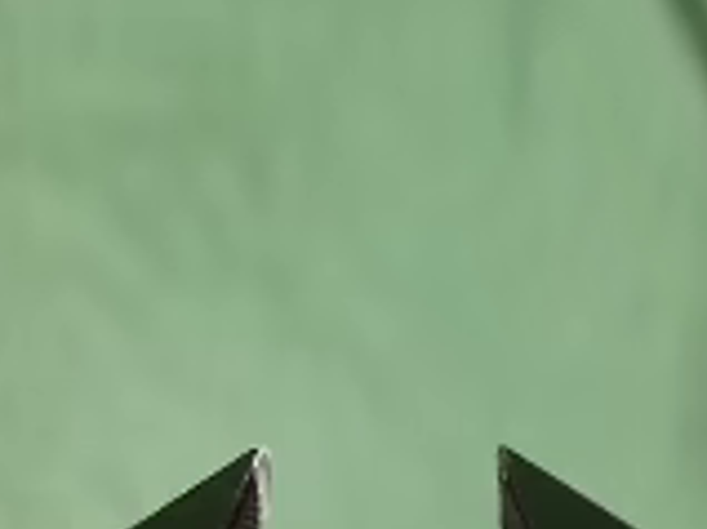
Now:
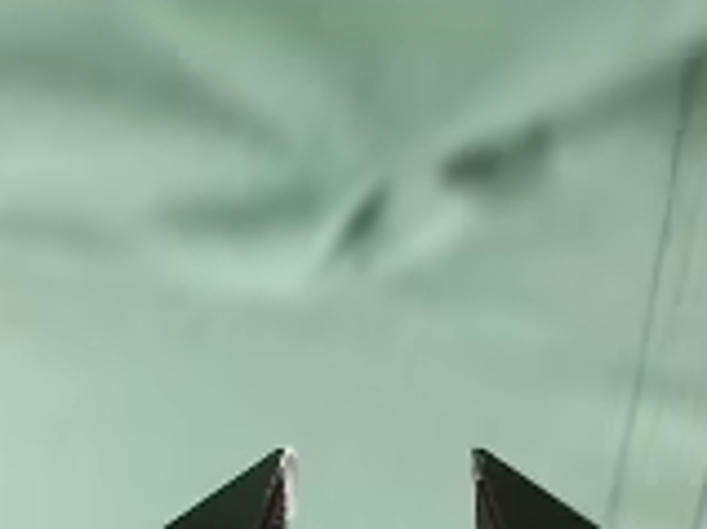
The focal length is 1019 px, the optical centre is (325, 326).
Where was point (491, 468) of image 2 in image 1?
on the gripper
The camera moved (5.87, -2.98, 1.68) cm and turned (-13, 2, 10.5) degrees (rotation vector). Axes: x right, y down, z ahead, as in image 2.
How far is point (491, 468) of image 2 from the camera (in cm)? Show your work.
In image 1: it moves with the camera, so can't triangulate
Estimated depth: about 15.6 cm
